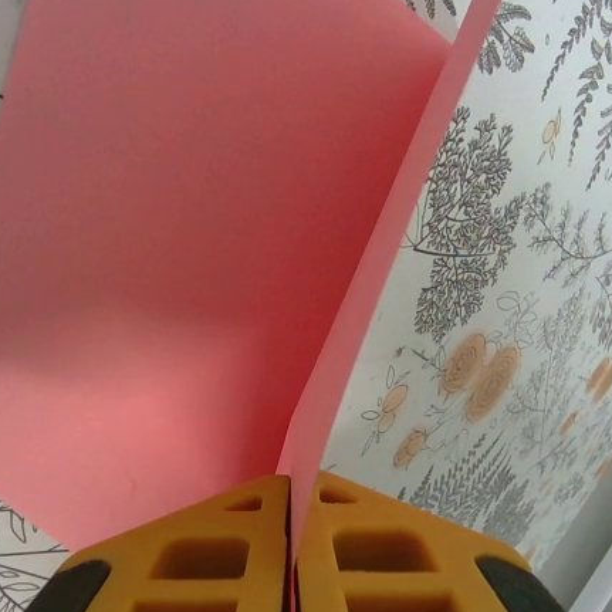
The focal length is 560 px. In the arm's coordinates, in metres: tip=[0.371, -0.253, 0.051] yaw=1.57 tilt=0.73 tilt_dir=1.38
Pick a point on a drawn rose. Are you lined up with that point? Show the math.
Drawn rose: pixel (494, 381)
Going straight down, the gripper lands at: (173, 386)
Gap right in the image ≈ 0.155 m
Gap up in the image ≈ -0.093 m
Image right, in the arm's axes = (cos(yaw), sin(yaw)) = (cos(1.57), sin(1.57)) = (0.001, 1.000)
Image up, in the arm's axes = (-sin(yaw), cos(yaw)) = (-1.000, 0.001)
Move = gap right × image right + gap up × image up = 0.155 × (0.001, 1.000) + (-0.093) × (-1.000, 0.001) = (0.093, 0.155) m
Target = tip + move = (0.371, -0.253) + (0.093, 0.155) = (0.464, -0.098) m
Length of the move = √(0.093² + 0.155²) = 0.181 m
Lined up (within 0.02 m)? 0.181 ≥ 0.02, so no
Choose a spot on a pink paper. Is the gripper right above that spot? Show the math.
Pink paper: pixel (215, 105)
Going straight down, the gripper lands at: (173, 386)
Gap right in the image ≈ 0.016 m
Gap up in the image ≈ 0.055 m
Image right, in the arm's axes = (cos(yaw), sin(yaw)) = (cos(1.57), sin(1.57)) = (0.001, 1.000)
Image up, in the arm's axes = (-sin(yaw), cos(yaw)) = (-1.000, 0.001)
Move = gap right × image right + gap up × image up = 0.016 × (0.001, 1.000) + 0.055 × (-1.000, 0.001) = (-0.055, 0.016) m
Target = tip + move = (0.371, -0.253) + (-0.055, 0.016) = (0.316, -0.237) m
Length of the move = √((-0.055)² + 0.016²) = 0.057 m
Lined up (within 0.02 m)? 0.057 ≥ 0.02, so no
